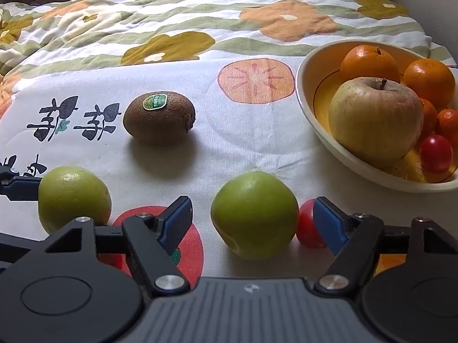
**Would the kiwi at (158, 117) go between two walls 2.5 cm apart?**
no

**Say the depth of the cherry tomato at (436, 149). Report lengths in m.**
0.189 m

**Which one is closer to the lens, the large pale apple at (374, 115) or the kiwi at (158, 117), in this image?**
the large pale apple

